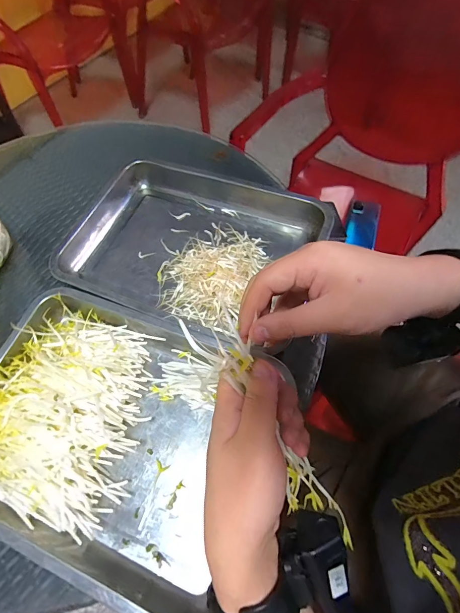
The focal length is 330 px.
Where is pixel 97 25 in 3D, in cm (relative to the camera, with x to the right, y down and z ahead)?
(-63.2, -132.6, 150.2)

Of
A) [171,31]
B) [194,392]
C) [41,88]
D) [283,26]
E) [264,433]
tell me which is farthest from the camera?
[283,26]

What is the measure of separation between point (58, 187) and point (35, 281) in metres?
0.20

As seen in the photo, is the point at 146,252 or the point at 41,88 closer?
the point at 146,252

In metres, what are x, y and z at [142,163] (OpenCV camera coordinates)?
(-0.145, -0.234, 0.529)

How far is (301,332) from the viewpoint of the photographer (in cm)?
24.4

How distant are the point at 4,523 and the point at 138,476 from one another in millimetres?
134

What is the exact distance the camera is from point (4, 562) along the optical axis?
32.6 centimetres

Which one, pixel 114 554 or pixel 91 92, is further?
pixel 91 92

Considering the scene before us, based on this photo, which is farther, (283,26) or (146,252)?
(283,26)

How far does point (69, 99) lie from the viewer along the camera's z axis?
1.70m

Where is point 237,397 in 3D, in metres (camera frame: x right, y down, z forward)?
(0.004, 0.067, 0.247)

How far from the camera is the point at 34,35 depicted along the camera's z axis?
136.7cm

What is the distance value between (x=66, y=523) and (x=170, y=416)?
14.5 cm

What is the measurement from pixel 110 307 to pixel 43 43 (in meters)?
1.71

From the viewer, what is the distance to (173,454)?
37.0cm

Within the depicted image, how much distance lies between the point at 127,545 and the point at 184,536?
58mm

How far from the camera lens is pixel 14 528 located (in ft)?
1.00

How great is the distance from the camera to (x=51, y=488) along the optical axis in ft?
1.05

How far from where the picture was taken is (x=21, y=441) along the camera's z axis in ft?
1.05

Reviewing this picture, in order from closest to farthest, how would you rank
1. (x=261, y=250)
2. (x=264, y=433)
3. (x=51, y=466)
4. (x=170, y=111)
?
(x=264, y=433), (x=51, y=466), (x=261, y=250), (x=170, y=111)

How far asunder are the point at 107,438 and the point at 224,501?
175 millimetres

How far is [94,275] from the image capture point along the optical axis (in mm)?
484
